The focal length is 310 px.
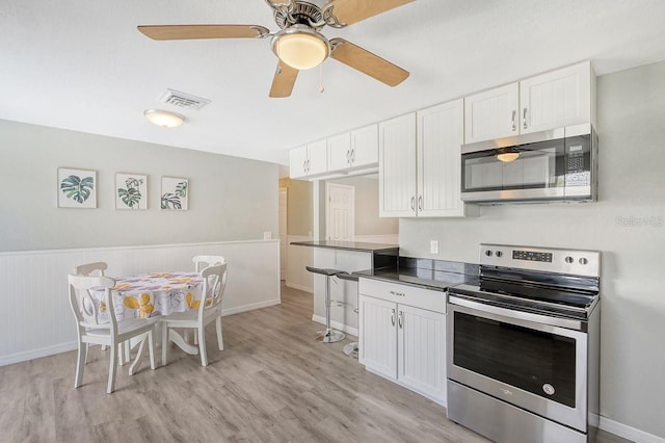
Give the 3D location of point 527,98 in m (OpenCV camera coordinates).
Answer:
(1.35, -0.85, 2.12)

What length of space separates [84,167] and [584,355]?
474cm

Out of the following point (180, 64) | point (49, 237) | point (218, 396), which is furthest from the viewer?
point (49, 237)

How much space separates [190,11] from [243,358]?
2900mm

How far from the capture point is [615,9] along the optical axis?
1458mm

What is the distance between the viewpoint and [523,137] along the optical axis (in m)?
2.06

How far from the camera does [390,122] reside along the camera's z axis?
2.94m

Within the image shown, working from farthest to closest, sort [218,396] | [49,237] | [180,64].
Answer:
1. [49,237]
2. [218,396]
3. [180,64]

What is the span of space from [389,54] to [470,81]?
0.71 m

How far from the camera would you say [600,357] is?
2072 millimetres

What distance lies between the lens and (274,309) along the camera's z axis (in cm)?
477

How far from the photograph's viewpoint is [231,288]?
14.8 ft

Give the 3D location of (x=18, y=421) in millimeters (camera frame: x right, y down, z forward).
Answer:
(-2195, 1397, 2139)

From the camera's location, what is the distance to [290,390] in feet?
8.28

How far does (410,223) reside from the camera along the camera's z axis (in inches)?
123

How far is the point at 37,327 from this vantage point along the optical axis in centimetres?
318

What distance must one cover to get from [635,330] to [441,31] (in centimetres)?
221

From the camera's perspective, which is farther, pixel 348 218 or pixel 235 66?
pixel 348 218

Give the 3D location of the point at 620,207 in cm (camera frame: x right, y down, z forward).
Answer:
(190, -9, 201)

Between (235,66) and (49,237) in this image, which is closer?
(235,66)

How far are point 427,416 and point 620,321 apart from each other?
143 cm

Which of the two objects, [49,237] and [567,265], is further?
[49,237]

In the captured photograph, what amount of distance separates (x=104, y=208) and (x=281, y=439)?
10.7ft
